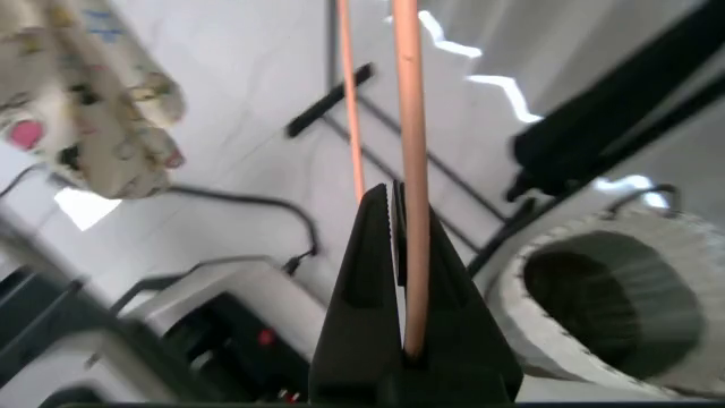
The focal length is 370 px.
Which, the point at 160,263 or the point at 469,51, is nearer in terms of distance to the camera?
the point at 160,263

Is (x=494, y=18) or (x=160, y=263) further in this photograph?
(x=494, y=18)

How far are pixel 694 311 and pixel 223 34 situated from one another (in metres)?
1.61

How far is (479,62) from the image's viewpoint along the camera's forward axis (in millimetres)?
1384

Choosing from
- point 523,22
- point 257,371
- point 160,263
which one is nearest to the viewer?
point 257,371

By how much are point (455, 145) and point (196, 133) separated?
86.6cm

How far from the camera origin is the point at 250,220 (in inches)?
43.65

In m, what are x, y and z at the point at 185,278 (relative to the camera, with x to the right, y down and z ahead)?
(-0.376, 0.164, 0.796)

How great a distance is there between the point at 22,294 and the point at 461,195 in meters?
1.08

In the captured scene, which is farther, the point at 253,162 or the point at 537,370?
the point at 253,162

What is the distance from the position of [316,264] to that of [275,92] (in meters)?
0.62

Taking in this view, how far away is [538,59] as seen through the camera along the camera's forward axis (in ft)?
4.40

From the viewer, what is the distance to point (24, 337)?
31.2cm

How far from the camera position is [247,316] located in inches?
30.69

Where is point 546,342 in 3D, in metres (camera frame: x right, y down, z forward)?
(0.350, 0.260, 0.674)

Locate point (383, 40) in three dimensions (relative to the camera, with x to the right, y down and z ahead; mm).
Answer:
(96, -618, 1392)

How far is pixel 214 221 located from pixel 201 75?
21.44 inches

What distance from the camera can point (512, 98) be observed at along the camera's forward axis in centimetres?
133.4

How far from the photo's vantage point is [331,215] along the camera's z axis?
1141 millimetres

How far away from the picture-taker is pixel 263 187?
115.5 centimetres

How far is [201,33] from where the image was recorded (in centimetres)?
133.5

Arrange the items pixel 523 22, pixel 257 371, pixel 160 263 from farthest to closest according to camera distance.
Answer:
pixel 523 22 > pixel 160 263 > pixel 257 371

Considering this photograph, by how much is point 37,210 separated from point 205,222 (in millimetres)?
472
